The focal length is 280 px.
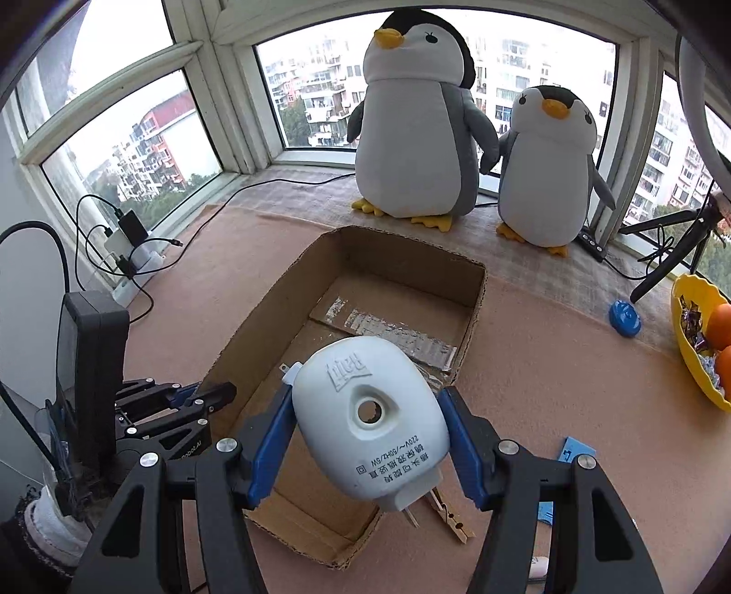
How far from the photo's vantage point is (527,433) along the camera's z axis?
200mm

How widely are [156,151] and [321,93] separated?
36.1 centimetres

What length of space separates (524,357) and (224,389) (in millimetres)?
273

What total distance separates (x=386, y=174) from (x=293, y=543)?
0.388 metres

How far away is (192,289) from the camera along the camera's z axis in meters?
0.362

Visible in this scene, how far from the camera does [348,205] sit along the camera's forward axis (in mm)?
416

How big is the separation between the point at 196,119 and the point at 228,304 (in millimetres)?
476

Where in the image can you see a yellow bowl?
[685, 347]

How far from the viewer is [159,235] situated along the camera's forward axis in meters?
0.445

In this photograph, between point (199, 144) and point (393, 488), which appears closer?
point (393, 488)

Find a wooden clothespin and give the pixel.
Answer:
(450, 514)

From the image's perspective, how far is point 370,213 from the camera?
39.6 cm

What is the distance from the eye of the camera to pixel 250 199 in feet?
1.593

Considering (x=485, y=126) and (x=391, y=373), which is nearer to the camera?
(x=391, y=373)

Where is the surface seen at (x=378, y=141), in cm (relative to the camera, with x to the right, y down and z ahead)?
(1.5, -22.2, 30.5)

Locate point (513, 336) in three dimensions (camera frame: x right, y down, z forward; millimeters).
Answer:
(146, 18, 254)

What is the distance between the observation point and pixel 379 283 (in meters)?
0.304

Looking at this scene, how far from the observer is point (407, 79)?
0.228 m

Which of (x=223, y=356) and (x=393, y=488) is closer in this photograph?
(x=393, y=488)

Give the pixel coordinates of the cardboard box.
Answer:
[475, 293]
